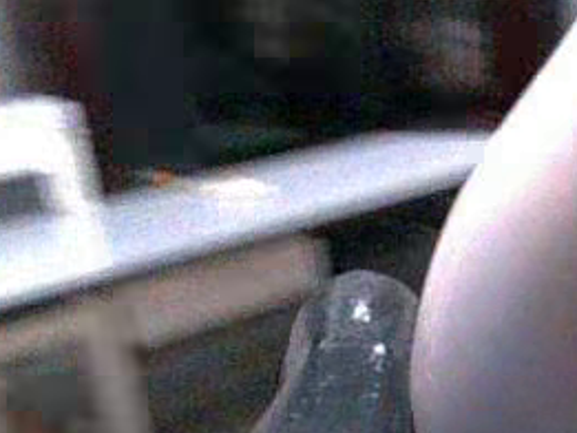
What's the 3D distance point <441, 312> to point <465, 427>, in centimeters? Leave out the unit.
0.9
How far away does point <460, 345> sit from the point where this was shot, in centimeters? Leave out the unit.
6.5
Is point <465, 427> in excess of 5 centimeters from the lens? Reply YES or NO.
YES
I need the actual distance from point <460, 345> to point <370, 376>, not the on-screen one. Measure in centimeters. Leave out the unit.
1.0
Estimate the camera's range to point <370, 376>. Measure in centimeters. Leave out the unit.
7.2
